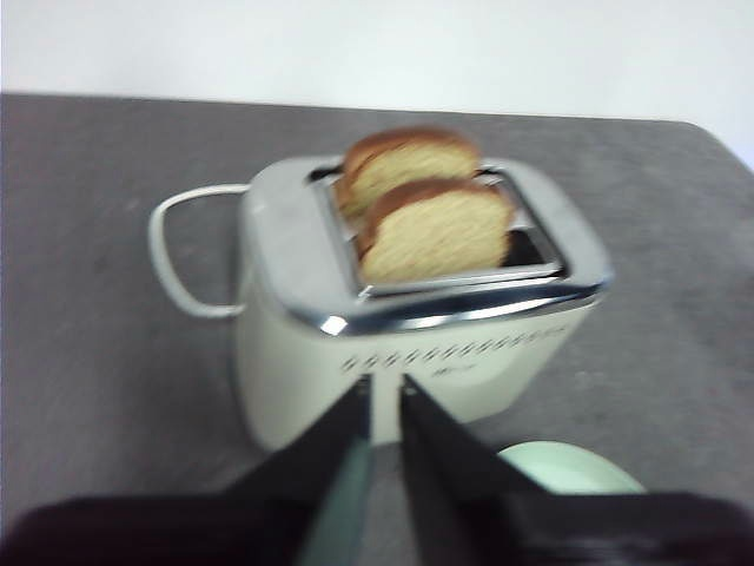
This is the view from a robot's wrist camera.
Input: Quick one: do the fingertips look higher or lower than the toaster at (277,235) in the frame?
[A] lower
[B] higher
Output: A
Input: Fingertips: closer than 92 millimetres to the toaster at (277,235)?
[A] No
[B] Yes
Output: A
